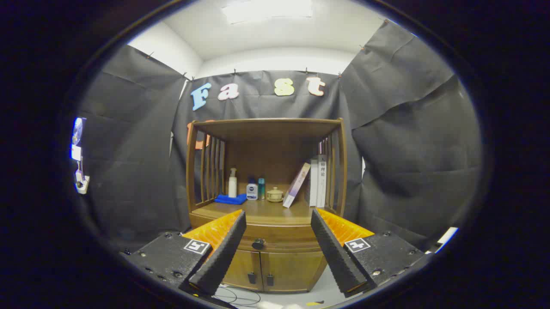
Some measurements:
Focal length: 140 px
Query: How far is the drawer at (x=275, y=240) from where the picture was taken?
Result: 411 mm
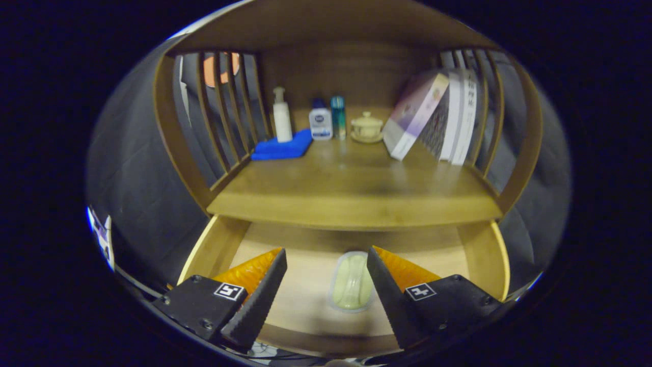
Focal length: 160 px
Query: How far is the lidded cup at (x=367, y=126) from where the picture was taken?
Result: 378 mm
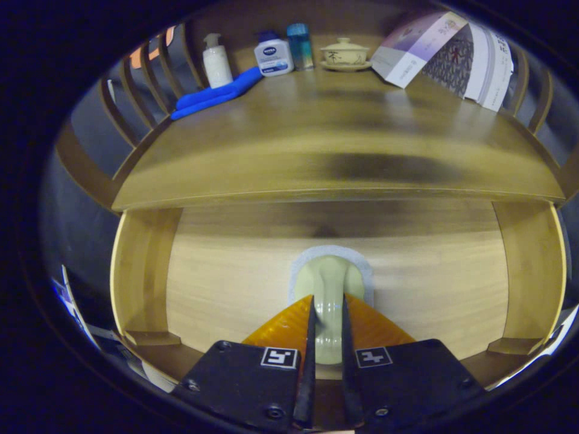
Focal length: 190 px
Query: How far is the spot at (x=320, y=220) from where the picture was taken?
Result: 226 mm
